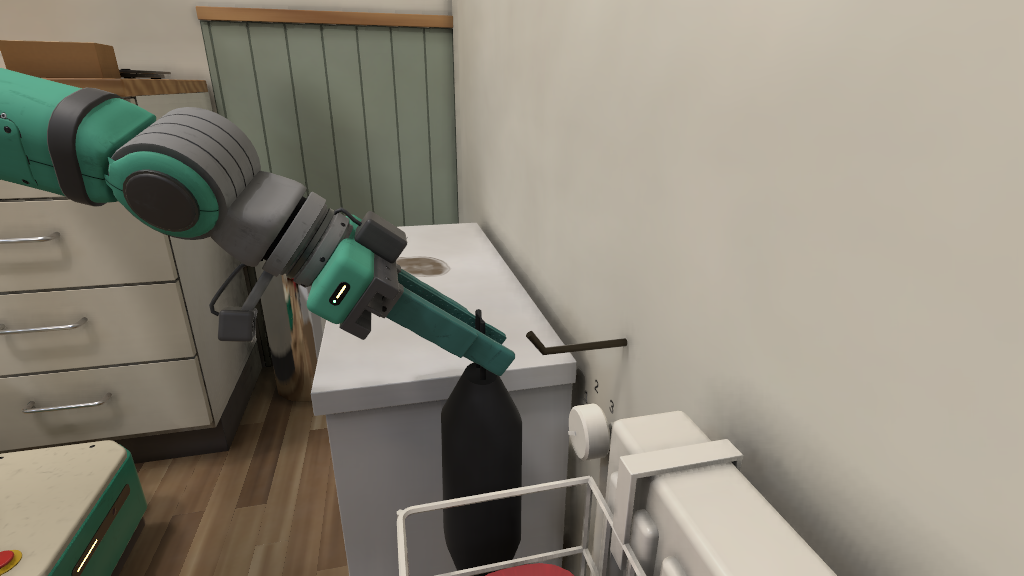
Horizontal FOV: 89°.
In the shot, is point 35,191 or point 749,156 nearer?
point 749,156

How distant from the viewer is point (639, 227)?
466 mm

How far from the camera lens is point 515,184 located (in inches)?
35.24

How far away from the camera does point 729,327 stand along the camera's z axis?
351mm

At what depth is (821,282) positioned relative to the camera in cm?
27.3

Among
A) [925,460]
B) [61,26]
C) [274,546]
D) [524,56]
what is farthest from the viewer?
[61,26]

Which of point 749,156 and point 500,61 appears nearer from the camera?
point 749,156

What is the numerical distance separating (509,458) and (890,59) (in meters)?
0.40

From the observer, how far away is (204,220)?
1.141 feet

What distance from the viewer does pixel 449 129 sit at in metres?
1.54

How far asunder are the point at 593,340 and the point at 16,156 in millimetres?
509

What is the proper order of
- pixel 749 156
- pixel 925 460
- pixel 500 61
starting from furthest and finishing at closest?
pixel 500 61 > pixel 749 156 > pixel 925 460

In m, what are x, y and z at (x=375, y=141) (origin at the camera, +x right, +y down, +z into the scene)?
(-0.397, -0.426, 1.504)

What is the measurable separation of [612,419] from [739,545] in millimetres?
312

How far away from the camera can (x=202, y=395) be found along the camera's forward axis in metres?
1.16

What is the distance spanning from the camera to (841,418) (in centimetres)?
26.7

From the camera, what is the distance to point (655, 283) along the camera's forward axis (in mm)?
446

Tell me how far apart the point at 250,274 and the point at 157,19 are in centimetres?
68.8

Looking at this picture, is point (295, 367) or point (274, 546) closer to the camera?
point (274, 546)

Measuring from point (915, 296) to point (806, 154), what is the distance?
0.09 m

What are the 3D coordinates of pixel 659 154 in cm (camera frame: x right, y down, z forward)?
(12.0, -10.9, 42.2)

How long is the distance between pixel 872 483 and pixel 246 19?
156.7 centimetres

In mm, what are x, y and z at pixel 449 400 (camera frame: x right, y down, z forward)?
(-60, 108, 495)
